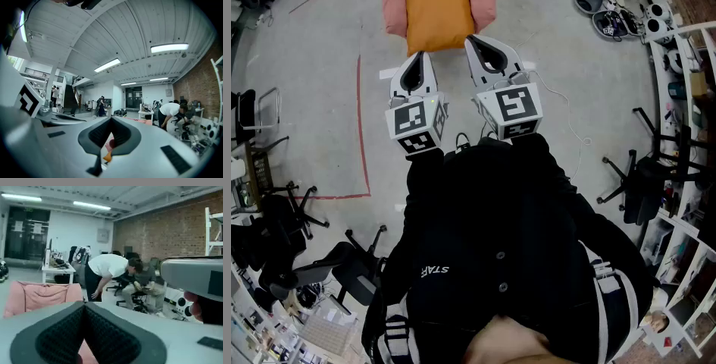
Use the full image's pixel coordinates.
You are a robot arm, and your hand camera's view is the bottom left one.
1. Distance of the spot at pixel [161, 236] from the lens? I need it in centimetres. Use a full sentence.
The picture puts the spot at pixel [161, 236] at a depth of 360 cm.
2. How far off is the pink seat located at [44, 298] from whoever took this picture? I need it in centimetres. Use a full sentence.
The camera sees the pink seat located at [44, 298] at a depth of 102 cm.
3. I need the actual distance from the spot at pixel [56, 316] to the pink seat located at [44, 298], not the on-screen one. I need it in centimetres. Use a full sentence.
The pink seat located at [44, 298] lies at a distance from the spot at pixel [56, 316] of about 109 cm.
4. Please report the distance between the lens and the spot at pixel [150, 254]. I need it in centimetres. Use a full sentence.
The depth of the spot at pixel [150, 254] is 399 cm.
